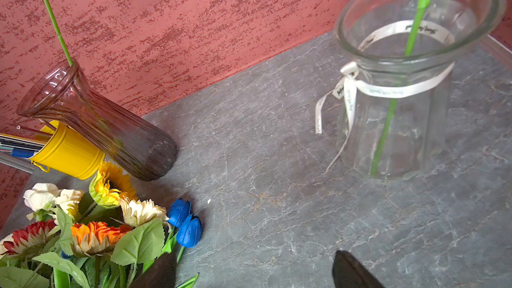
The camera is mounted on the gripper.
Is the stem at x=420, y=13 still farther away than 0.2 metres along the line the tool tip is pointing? no
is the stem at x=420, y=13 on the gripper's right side yes
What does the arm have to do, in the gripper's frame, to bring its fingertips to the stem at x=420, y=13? 0.128 metres to the right, then 0.103 metres up, then 0.122 metres forward
